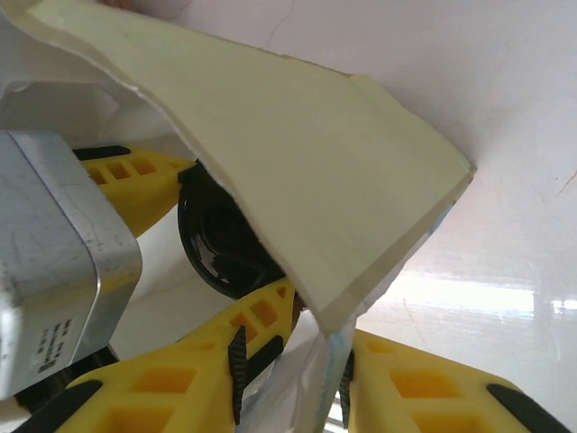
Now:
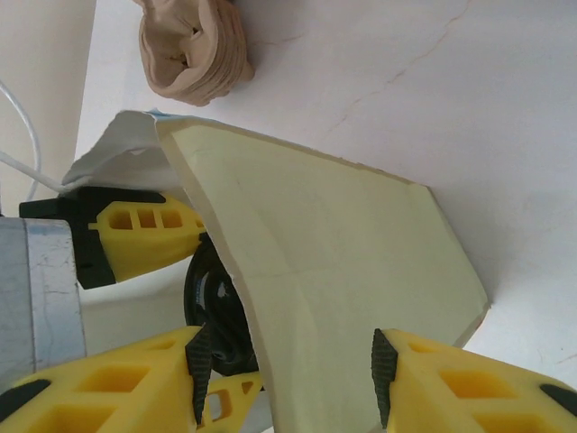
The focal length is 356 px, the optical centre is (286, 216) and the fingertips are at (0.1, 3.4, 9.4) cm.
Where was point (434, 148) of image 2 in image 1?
[363, 44]
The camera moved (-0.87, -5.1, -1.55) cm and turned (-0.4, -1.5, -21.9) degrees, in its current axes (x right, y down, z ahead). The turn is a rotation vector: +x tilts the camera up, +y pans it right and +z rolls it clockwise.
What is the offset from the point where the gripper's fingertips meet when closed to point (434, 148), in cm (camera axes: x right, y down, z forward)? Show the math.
Same point in image 1: (363, 44)
Lens distortion: small
Without the rotation = (363, 44) rotated by (0.4, 1.5, 21.9) degrees = (433, 83)
Shift in y = 83 − 148 = -65 px
Pixels from centre = 83 − 216 = -133 px
Depth = (focal length × move down − pixels from centre × move ahead) ÷ shift = (356 × (-5.1) − (-133) × (-1.55)) ÷ (-65) = (-1815.6 − 206.15) ÷ (-65) = -2021.75 ÷ (-65) = 31.1 cm
Right of the camera = (x − centre x) × depth ÷ focal length = (434 − 286) × 31.1 ÷ 356 = 12.9 cm
Down from the camera = (y − centre y) × depth ÷ focal length = (148 − 216) × 31.1 ÷ 356 = -5.9 cm
From the fingertips = (right, down, depth) − fingertips = (12.9, -5.9, 31.1) − (0.1, 3.4, 9.4) = (12.8, -9.3, 21.7) cm
Between the fingers? no
